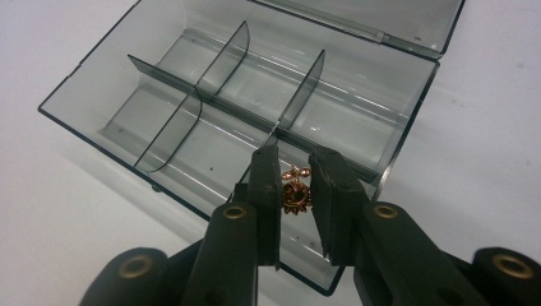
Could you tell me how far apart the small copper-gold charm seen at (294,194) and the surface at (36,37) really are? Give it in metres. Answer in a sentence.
The segment joining the small copper-gold charm seen at (294,194) and the surface at (36,37) has a length of 0.288 m.
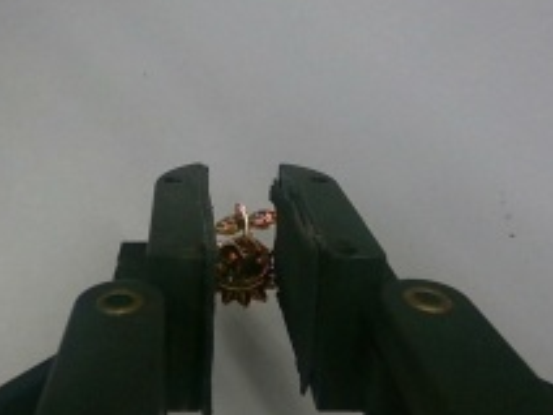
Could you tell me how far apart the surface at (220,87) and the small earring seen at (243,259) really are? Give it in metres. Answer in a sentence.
The segment joining the surface at (220,87) and the small earring seen at (243,259) has a length of 0.073 m.
